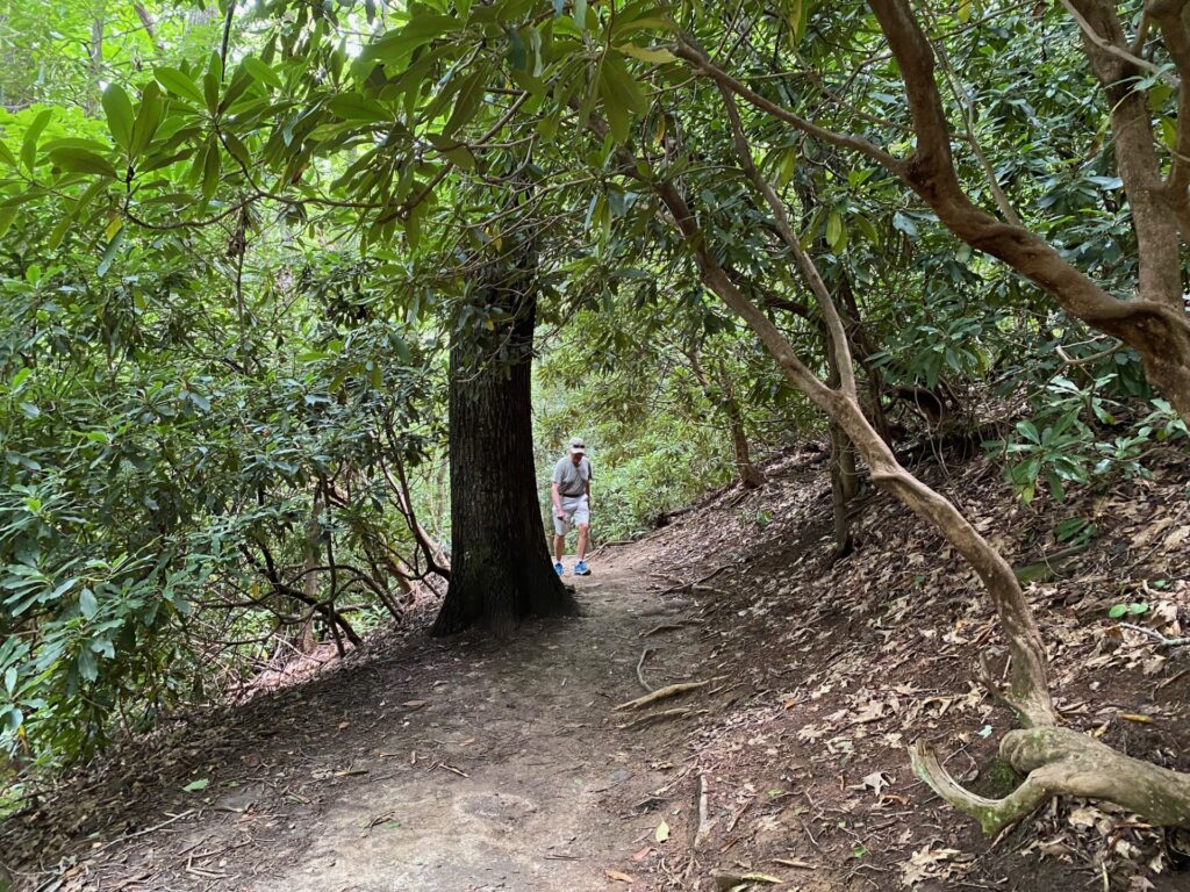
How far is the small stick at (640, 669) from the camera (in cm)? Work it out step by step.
Endpoints: (645, 648), (643, 690)
Real size: about 29.3 cm
Size in the image = sqrt((645 - 643)^2 + (690 - 648)^2) = 42 px
Focal length: about 690 px
Depth = focal length * real size / size in the image = 690 * 29.3 / 42 = 481.4 cm
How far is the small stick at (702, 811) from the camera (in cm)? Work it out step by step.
Endpoints: (704, 773), (697, 847)
Real size: about 30.5 cm
Size in the image = sqrt((704 - 697)^2 + (847 - 773)^2) = 74 px
Depth = focal length * real size / size in the image = 690 * 30.5 / 74 = 284.4 cm
